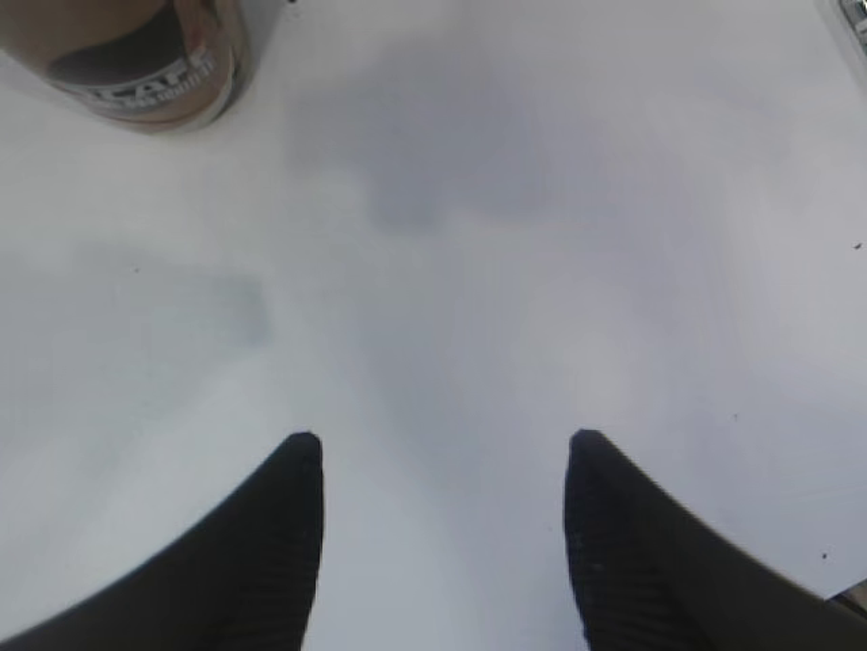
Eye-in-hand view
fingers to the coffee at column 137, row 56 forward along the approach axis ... 0.06 meters.
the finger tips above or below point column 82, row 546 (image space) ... Above.
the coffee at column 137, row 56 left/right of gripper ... Left.
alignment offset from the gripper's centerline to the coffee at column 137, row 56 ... Left: 0.07 meters; up: 0.07 meters.
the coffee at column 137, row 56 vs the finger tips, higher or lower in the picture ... Higher.
